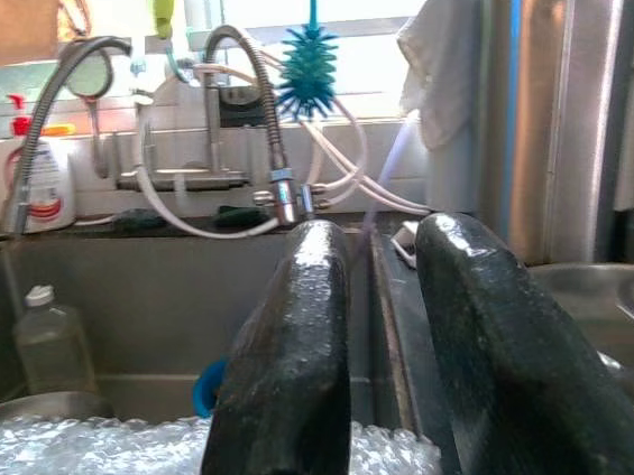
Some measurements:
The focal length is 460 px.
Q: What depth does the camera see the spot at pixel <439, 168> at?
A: 46.1 centimetres
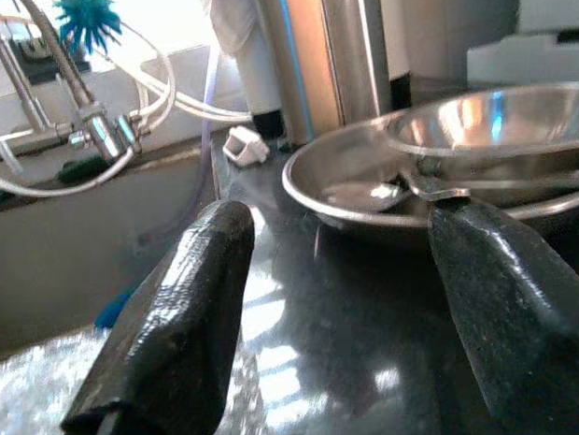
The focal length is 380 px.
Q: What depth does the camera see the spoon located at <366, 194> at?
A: 21.9 centimetres
